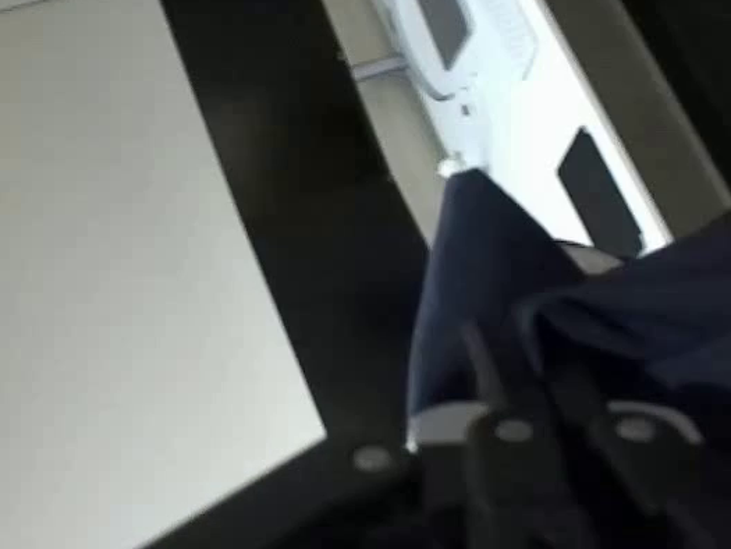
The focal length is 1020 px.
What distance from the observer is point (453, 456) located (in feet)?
0.434

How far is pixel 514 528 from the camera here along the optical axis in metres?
0.101

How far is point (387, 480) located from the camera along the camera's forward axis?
0.119 metres

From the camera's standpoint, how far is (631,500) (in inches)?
4.65

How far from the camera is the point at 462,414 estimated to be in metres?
0.145

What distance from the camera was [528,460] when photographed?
0.124 metres
